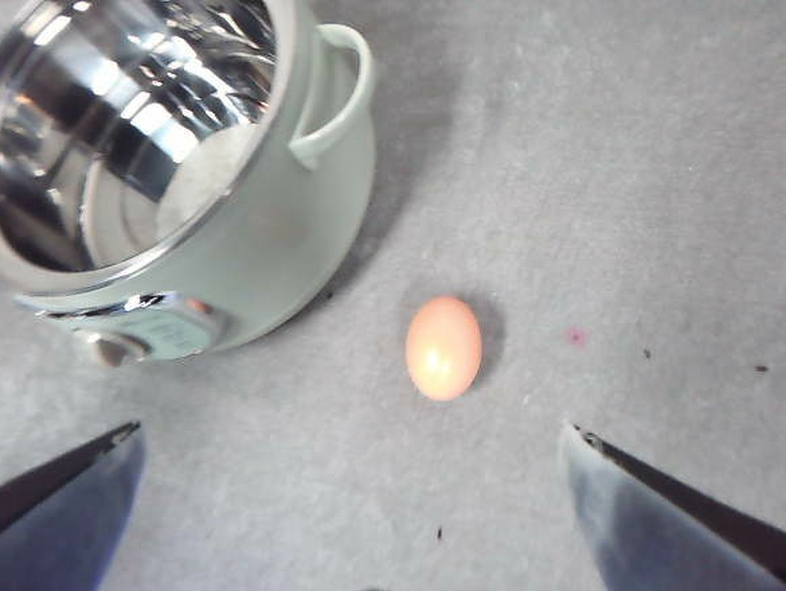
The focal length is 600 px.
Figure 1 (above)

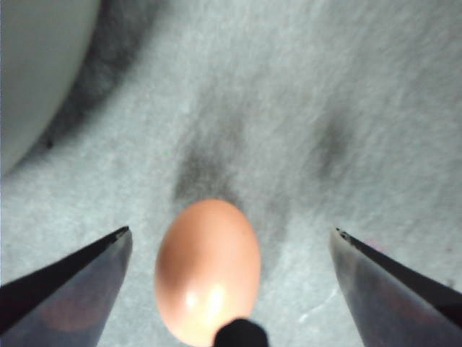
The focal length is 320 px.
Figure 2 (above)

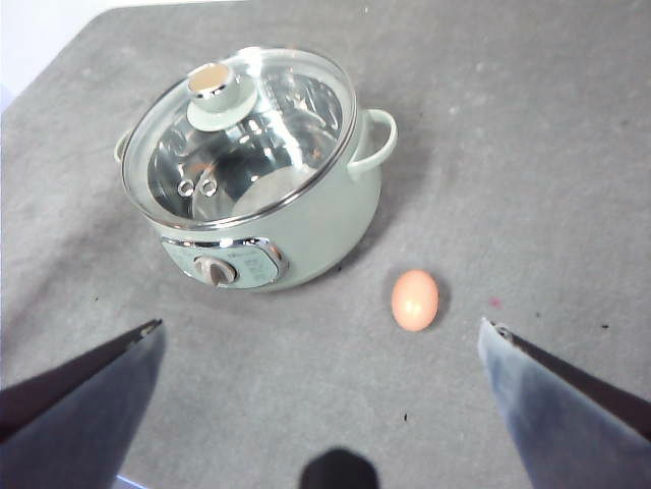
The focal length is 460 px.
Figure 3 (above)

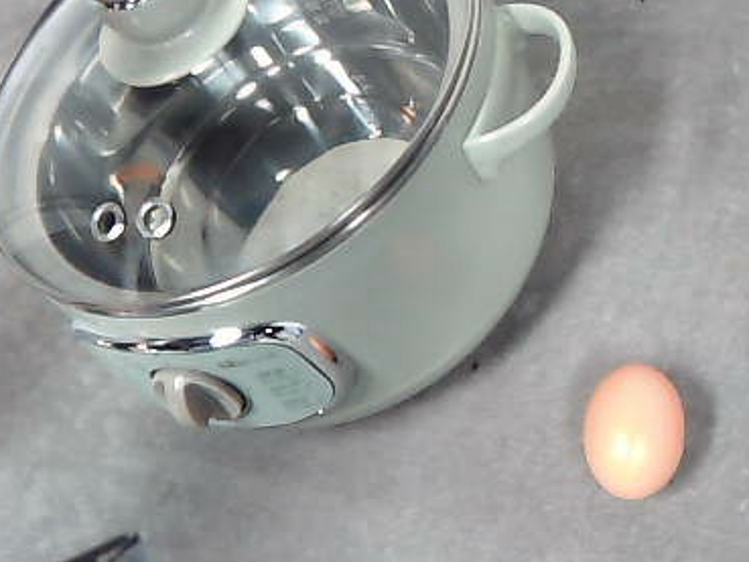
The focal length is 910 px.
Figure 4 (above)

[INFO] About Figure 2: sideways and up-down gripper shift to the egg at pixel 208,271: 1.0 centimeters to the left / 0.4 centimeters down
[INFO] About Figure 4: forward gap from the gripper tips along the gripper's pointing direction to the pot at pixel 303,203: 38.4 centimeters
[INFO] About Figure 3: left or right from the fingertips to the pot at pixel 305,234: left
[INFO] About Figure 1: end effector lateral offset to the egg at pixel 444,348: 4.3 centimeters to the right
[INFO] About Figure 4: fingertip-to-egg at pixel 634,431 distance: 25.0 centimeters
